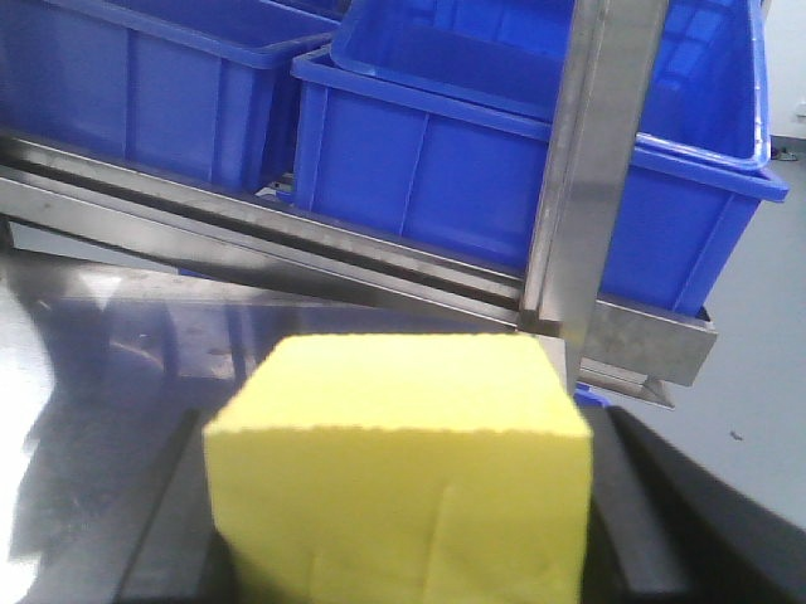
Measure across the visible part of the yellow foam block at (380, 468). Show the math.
Real span ≈ 4.9 cm
Edges: (207, 468), (591, 468)
Span in the image = 591 - 207 = 384 px
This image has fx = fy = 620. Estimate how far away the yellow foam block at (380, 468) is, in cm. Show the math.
Distance from the camera = focal length × real span / span in the image = 620 × 4.9 / 384 = 7.9 cm
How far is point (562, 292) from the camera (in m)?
0.577
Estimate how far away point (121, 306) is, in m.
0.552
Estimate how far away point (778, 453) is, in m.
1.660
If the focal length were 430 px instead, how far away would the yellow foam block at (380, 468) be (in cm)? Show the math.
Distance from the camera = focal length × real span / span in the image = 430 × 4.9 / 384 = 5.5 cm
